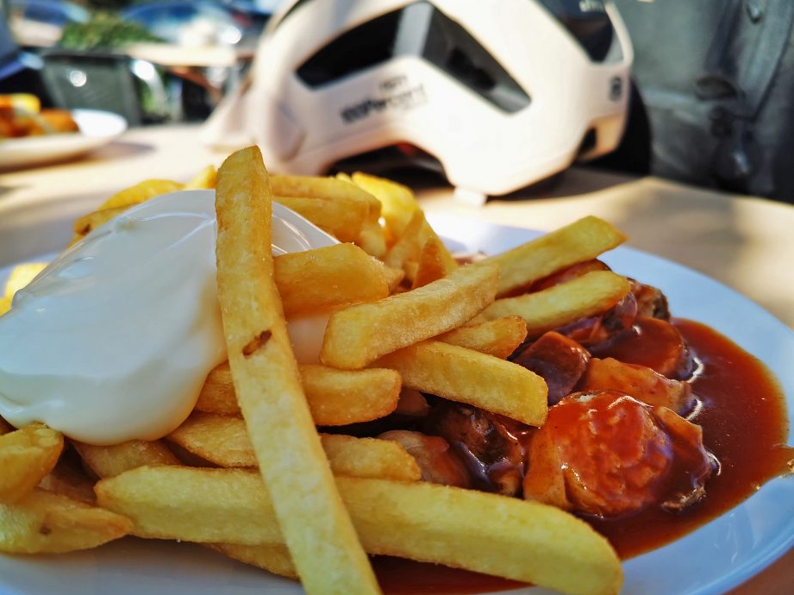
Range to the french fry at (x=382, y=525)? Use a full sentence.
Measured from the camera, the french fry at (x=382, y=525) is 201 millimetres away.
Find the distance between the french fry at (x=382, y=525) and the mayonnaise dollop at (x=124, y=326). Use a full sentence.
The estimated distance from the mayonnaise dollop at (x=124, y=326) to the french fry at (x=382, y=525) is 63 millimetres.
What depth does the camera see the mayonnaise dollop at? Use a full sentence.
Looking through the camera, the mayonnaise dollop is about 214 millimetres away.
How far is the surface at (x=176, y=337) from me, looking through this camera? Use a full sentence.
The estimated depth of the surface at (x=176, y=337) from the camera is 214 millimetres.
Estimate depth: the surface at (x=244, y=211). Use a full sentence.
The distance from the camera to the surface at (x=244, y=211) comes out to 217 millimetres.
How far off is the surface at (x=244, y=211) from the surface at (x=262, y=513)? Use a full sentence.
Taking depth into account, the surface at (x=262, y=513) and the surface at (x=244, y=211) are 59 millimetres apart.
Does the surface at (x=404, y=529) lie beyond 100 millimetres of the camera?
yes
